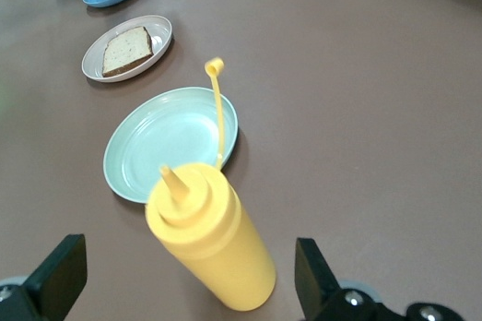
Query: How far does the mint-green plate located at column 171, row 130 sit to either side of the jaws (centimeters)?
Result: The left/right gap between the gripper fingers and the mint-green plate located at column 171, row 130 measures 5.4cm to the left.
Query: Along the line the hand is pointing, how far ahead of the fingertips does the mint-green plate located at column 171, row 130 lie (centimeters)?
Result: Depth-wise, along the approach, the mint-green plate located at column 171, row 130 lies in front of the fingers by 36.5cm.
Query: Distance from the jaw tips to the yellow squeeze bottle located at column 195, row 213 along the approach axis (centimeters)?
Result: The approach-axis offset between the TCP and the yellow squeeze bottle located at column 195, row 213 is 6.2cm.
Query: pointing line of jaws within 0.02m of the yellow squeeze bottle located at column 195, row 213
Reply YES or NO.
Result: YES
